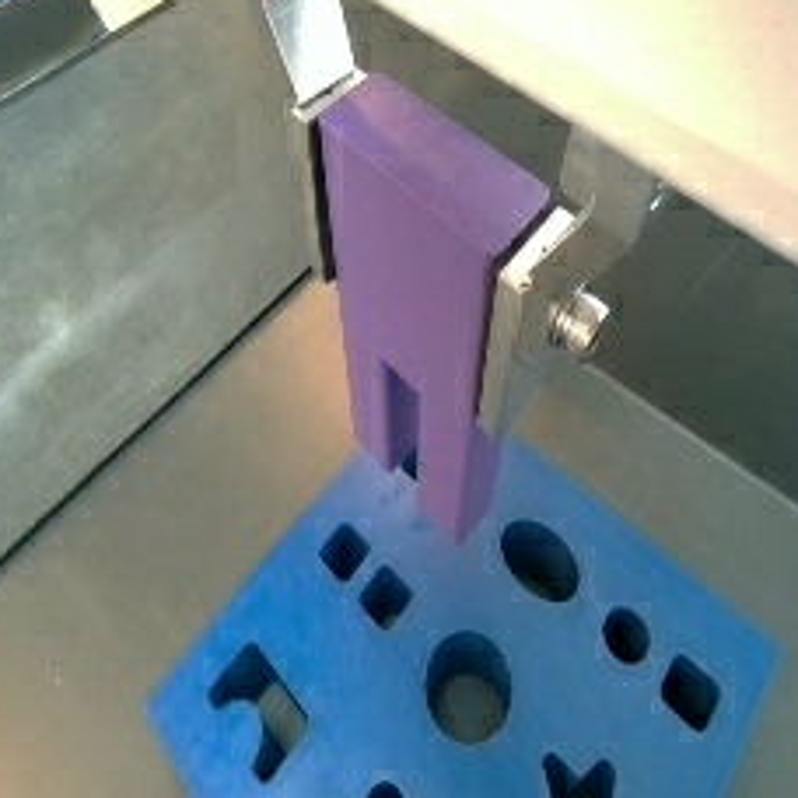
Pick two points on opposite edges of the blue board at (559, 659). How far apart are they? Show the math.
Actual size: about 30.1 cm
Edges: (183, 659), (775, 659)
Size in pixels = 775 - 183 = 592 px
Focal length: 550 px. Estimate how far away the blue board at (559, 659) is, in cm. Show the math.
Depth = focal length * actual size / size in pixels = 550 * 30.1 / 592 = 28.0 cm
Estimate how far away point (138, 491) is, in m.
0.416
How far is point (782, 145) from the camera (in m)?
0.062
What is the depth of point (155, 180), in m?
0.461
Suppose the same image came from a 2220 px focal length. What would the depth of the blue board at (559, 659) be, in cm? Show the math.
Depth = focal length * actual size / size in pixels = 2220 * 30.1 / 592 = 112.9 cm
